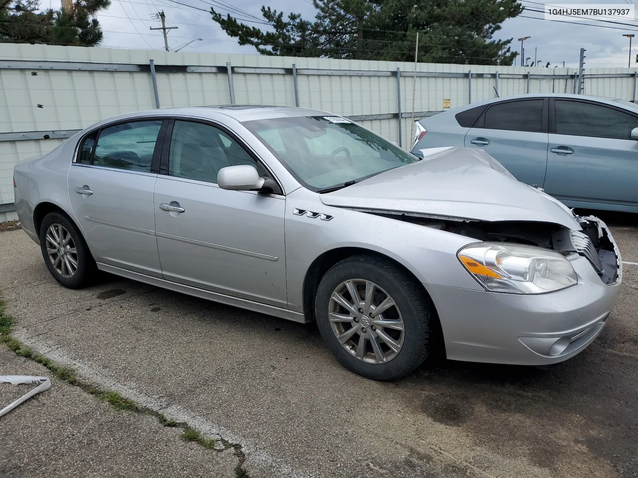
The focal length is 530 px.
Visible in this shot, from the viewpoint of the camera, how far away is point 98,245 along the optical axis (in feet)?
13.8

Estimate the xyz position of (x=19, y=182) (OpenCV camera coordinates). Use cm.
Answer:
(-276, -52, 486)

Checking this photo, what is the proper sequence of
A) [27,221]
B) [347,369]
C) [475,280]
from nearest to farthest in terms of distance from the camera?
[475,280], [347,369], [27,221]

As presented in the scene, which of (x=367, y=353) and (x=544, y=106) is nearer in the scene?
(x=367, y=353)

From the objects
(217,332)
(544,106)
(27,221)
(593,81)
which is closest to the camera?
(217,332)

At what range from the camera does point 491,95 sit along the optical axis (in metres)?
16.0

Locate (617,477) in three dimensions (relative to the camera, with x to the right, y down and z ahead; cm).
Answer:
(122, 98, 216)

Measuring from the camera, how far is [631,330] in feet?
11.5

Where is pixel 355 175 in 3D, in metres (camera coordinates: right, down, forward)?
(0.24, -0.42, 3.48)

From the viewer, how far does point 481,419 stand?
2600 millimetres

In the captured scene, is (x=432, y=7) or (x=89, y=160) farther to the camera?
(x=432, y=7)

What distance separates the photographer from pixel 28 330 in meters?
3.81

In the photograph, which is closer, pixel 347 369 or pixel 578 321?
pixel 578 321

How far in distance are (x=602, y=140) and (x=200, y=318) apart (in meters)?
4.72

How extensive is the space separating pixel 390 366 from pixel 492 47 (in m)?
30.4

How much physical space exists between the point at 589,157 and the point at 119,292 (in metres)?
5.05

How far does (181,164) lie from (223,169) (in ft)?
2.49

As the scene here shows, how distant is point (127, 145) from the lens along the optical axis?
4.07 metres

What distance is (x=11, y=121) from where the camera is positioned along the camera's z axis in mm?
7477

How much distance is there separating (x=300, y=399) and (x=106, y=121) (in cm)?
288

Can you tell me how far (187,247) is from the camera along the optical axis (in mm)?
3584

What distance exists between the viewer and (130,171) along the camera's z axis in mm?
3943

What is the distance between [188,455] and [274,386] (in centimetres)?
67
